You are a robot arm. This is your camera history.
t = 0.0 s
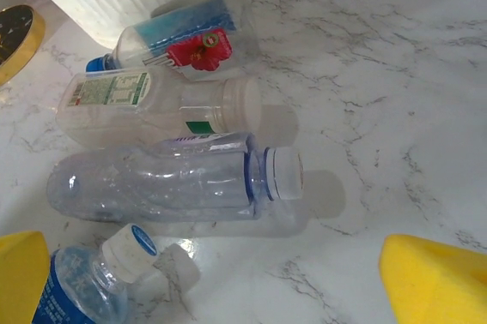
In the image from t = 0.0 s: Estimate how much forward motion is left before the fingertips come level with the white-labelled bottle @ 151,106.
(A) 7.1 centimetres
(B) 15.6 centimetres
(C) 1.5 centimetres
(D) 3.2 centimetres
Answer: (B) 15.6 centimetres
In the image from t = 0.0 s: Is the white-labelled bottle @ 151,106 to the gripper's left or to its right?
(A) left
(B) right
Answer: (A) left
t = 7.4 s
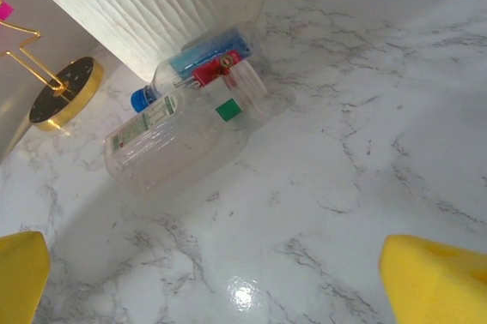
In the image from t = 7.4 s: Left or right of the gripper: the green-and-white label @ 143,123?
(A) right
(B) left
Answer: (B) left
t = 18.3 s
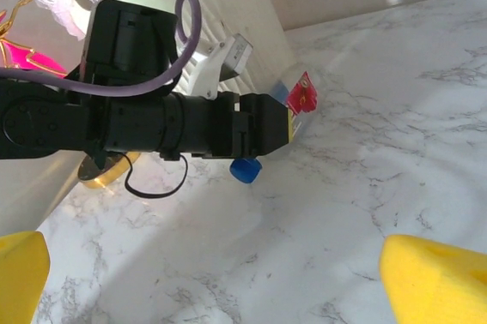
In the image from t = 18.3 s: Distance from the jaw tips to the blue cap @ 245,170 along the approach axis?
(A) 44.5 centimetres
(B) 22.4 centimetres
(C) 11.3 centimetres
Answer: (B) 22.4 centimetres
